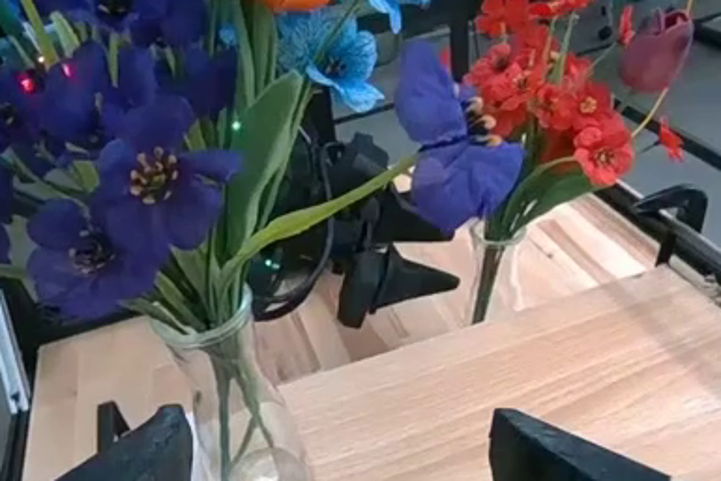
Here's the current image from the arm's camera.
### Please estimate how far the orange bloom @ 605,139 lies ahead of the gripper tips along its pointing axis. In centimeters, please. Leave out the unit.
30.7

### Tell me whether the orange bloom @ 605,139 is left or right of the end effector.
right

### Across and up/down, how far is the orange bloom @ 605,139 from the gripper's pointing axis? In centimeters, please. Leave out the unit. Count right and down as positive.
18.6, -3.2

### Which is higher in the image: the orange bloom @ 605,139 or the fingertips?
the orange bloom @ 605,139

